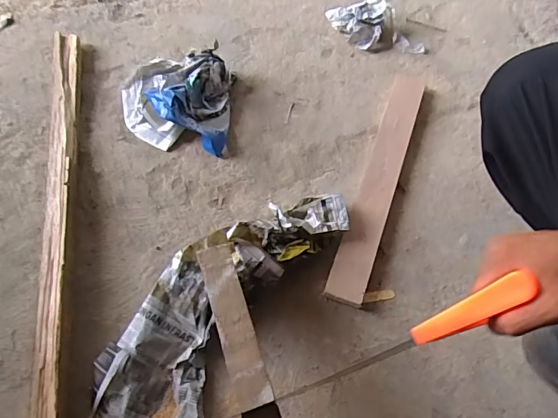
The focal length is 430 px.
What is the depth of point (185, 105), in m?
0.720
